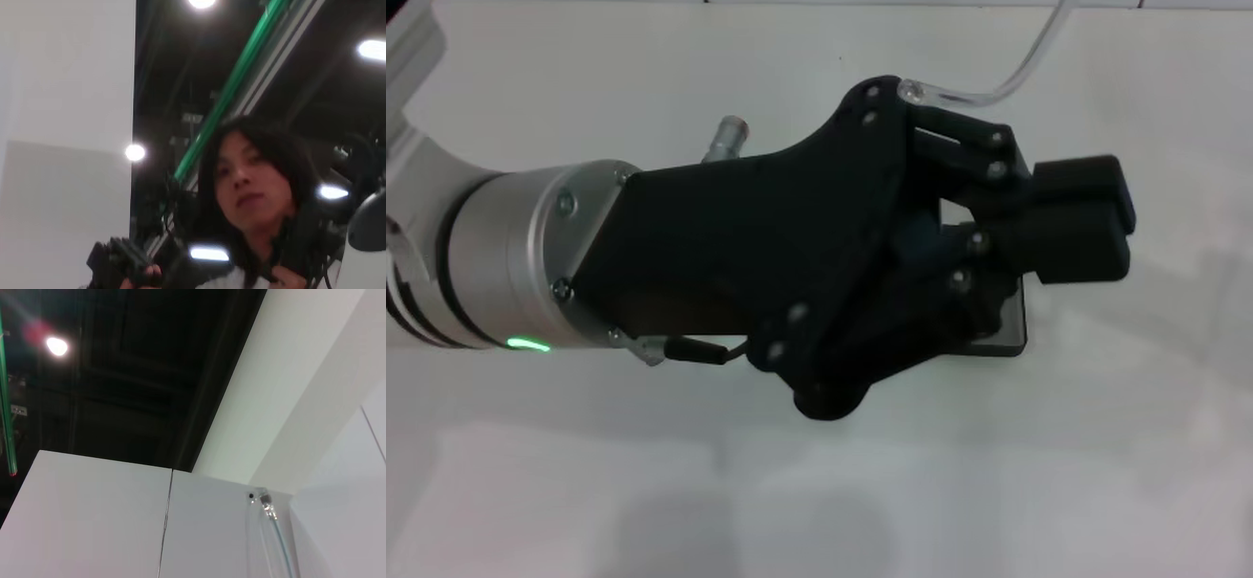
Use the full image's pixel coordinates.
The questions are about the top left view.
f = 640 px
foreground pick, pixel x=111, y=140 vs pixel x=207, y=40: pixel x=111, y=140
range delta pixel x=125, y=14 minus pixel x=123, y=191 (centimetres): 35
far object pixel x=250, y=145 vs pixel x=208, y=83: pixel x=208, y=83
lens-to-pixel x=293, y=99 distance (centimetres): 509
